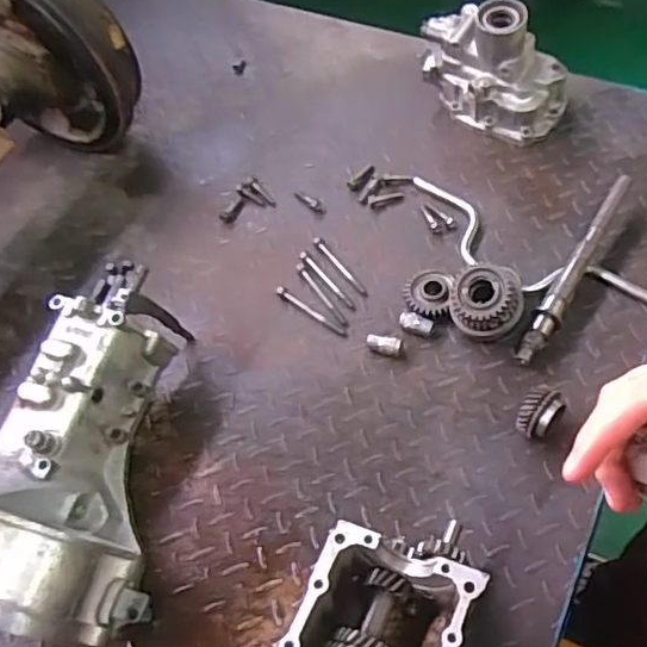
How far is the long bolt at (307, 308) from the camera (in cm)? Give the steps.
Opposite edges: (275, 289), (346, 337)
Physical span ≈ 10.3 cm
Span in pixels = √((346 − 275)² + (337 − 289)²) = 86 px
Focal length ≈ 680 px
Distance = focal length × physical span / span in pixels = 680 × 10.3 / 86 = 81.4 cm
